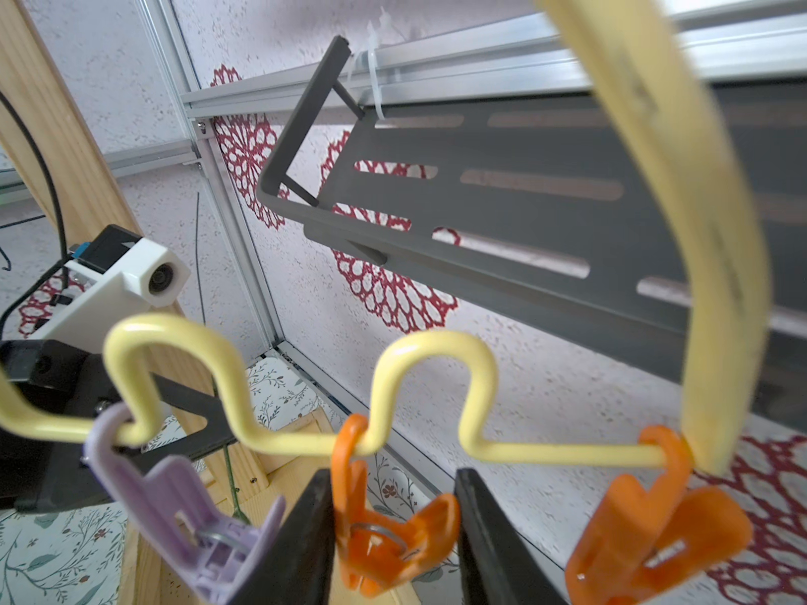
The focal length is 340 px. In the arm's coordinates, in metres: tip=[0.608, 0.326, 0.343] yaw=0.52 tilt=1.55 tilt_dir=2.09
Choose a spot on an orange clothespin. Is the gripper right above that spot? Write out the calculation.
Orange clothespin: at (387, 551)
Where the gripper would land: (401, 516)
Offset right in the picture ≈ -0.005 m
Offset up in the picture ≈ -0.005 m
Picture right, in the arm's axes = (cos(yaw), sin(yaw)) = (cos(0.52), sin(0.52)) = (0.868, 0.497)
Picture up, in the arm's axes = (-sin(yaw), cos(yaw)) = (-0.497, 0.868)
Move = offset right · picture right + offset up · picture up = -0.005 · (0.868, 0.497) + (-0.005) · (-0.497, 0.868) = (-0.002, -0.007) m
Goal = tip + move = (0.608, 0.326) + (-0.002, -0.007) = (0.606, 0.319) m
Length of the move = √((-0.002)² + (-0.007)²) = 0.007 m
Lined up (within 0.02 m)? 0.007 < 0.02, so yes
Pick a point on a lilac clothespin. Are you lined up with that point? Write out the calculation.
Lilac clothespin: at (215, 565)
Where the gripper would land: (401, 516)
Offset right in the picture ≈ -0.051 m
Offset up in the picture ≈ -0.011 m
Picture right, in the arm's axes = (cos(yaw), sin(yaw)) = (cos(0.52), sin(0.52)) = (0.868, 0.497)
Picture up, in the arm's axes = (-sin(yaw), cos(yaw)) = (-0.497, 0.868)
Move = offset right · picture right + offset up · picture up = -0.051 · (0.868, 0.497) + (-0.011) · (-0.497, 0.868) = (-0.039, -0.035) m
Goal = tip + move = (0.608, 0.326) + (-0.039, -0.035) = (0.569, 0.291) m
Length of the move = √((-0.039)² + (-0.035)²) = 0.052 m
Lined up (within 0.02 m)? 0.052 ≥ 0.02, so no
